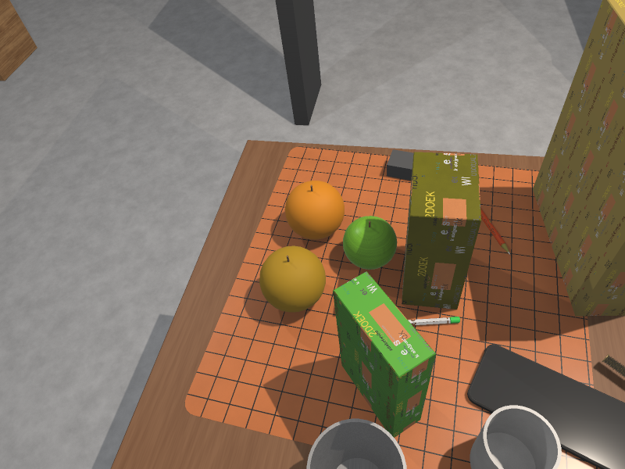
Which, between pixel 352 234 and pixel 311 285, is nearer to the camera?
pixel 311 285

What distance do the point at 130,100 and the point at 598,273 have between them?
2227mm

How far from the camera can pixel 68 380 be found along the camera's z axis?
4.639 feet

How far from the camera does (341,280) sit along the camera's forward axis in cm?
64.3

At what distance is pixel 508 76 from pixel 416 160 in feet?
6.10

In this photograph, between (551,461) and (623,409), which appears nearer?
(551,461)

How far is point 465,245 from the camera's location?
50.0cm

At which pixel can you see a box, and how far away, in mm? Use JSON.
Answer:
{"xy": [382, 353], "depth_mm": 396}

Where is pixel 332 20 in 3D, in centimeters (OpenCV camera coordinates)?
(10.6, -113.9, 256.9)

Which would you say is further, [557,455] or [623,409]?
[623,409]

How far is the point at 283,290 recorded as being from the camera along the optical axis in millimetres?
567

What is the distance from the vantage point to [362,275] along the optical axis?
1.462ft

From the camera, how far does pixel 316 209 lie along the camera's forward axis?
0.63 m

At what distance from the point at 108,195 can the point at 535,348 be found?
172.6cm

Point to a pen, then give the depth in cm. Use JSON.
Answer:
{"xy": [494, 231], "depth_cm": 66.0}

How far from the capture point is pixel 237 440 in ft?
1.73

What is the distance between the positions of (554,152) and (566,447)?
35.6 centimetres

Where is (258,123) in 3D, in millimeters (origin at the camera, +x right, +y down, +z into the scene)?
(-234, -477, 2080)

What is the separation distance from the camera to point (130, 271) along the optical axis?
164.4cm
